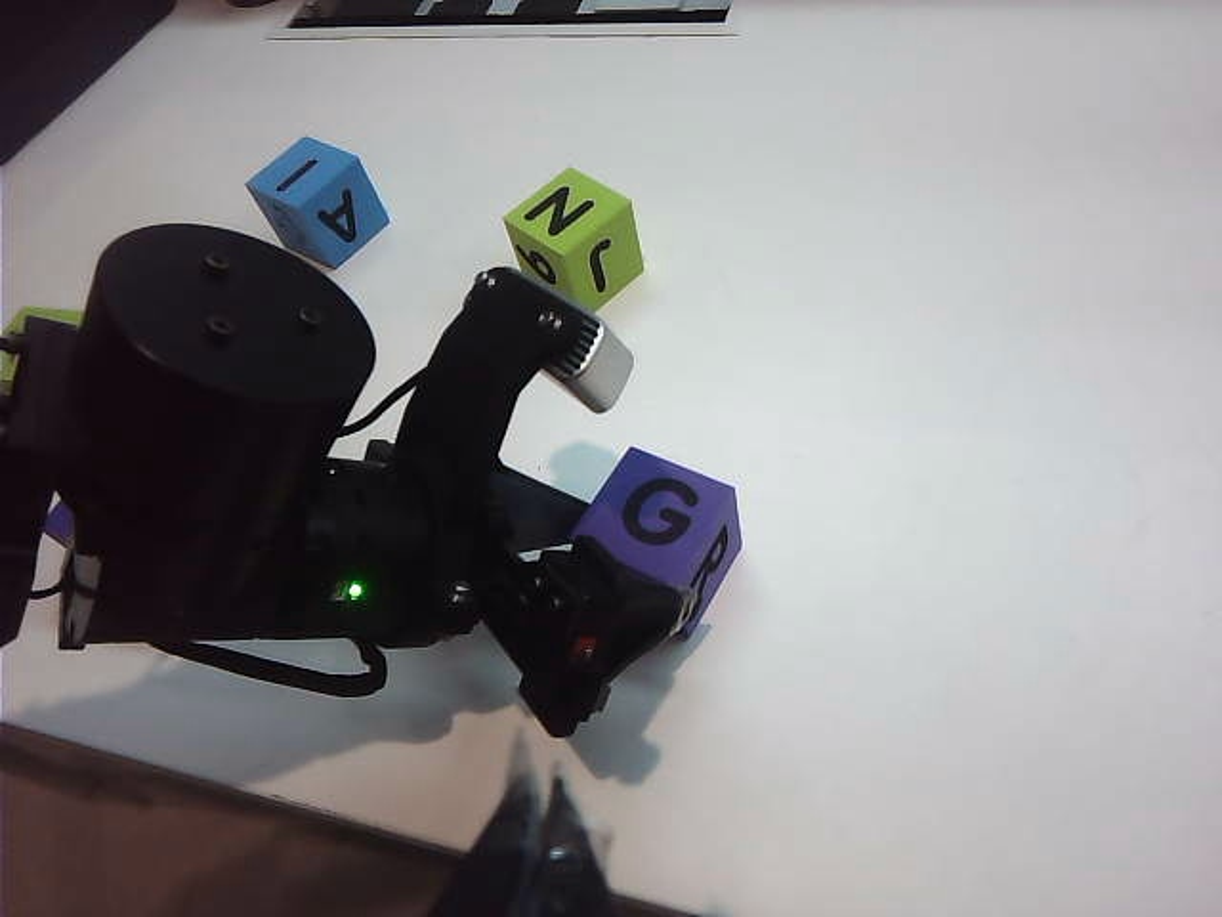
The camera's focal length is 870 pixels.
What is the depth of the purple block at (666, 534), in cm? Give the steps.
Actual span ≈ 6.3 cm
Edge pixels: (600, 490), (724, 572)
Span in pixels = √((724 − 600)² + (572 − 490)²) = 149 px
Depth = focal length × actual span ÷ span in pixels = 870 × 6.3 ÷ 149 = 36.8 cm
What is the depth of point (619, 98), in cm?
59.9
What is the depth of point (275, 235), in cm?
57.6
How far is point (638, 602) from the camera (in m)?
0.288
